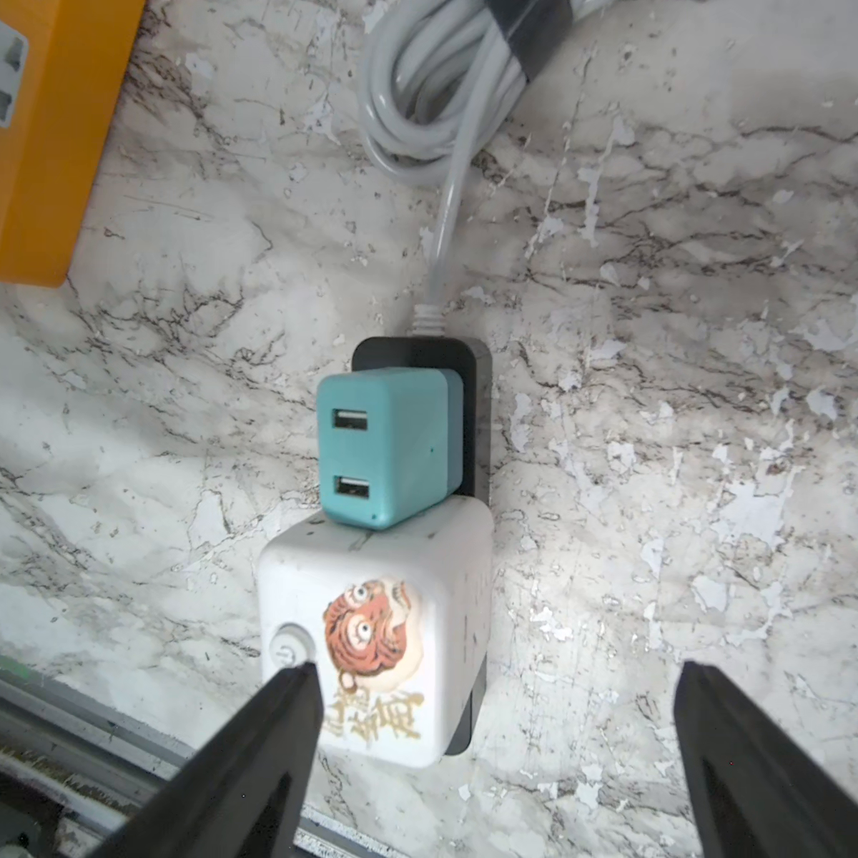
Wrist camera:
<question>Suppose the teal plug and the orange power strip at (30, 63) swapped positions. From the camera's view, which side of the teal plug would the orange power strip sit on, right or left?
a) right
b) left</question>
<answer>a)</answer>
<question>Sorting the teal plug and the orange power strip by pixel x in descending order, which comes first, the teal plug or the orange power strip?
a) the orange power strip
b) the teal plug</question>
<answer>b)</answer>
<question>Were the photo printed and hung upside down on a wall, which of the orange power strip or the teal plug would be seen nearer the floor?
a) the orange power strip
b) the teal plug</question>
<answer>a)</answer>
